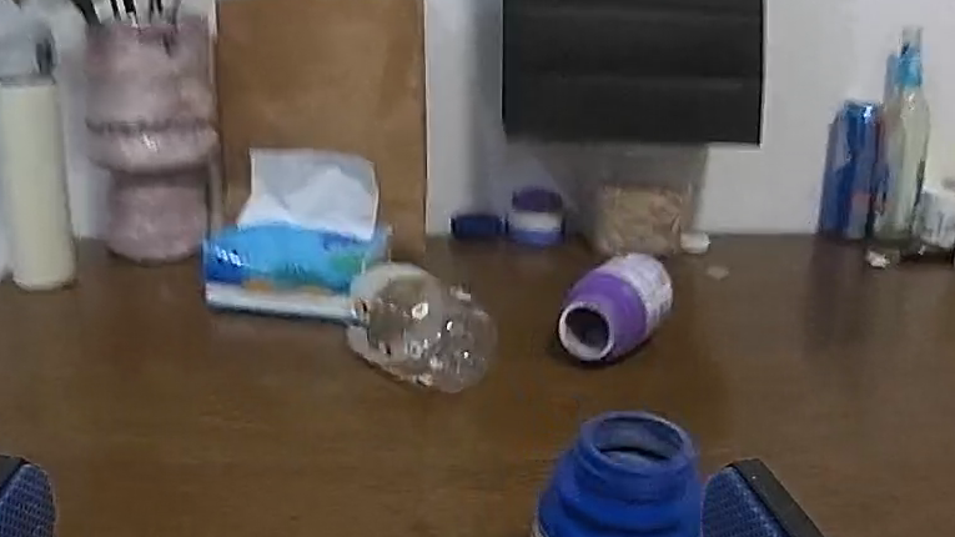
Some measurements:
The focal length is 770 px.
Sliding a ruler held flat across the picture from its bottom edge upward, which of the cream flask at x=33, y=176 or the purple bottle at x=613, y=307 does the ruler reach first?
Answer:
the purple bottle
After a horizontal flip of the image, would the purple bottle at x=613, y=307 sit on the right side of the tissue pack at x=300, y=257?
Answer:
no
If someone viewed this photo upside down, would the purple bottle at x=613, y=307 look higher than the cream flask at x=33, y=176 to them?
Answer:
yes
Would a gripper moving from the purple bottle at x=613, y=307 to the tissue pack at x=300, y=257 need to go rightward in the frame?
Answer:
no
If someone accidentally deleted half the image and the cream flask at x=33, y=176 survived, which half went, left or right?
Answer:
right
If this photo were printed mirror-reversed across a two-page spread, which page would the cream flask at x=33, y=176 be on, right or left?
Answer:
right
